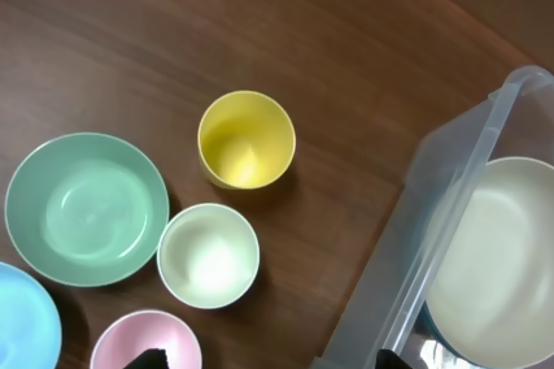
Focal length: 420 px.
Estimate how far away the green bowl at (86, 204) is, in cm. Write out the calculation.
Actual size ≈ 12.2 cm
Edge pixels: (57, 279), (115, 138)
Size in pixels = √((115 - 57)² + (279 - 138)²) = 152 px
Distance from the camera = focal length × actual size / size in pixels = 420 × 12.2 / 152 = 33.7 cm
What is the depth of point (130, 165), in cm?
36.3
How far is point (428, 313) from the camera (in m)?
0.388
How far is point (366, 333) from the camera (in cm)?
36.8
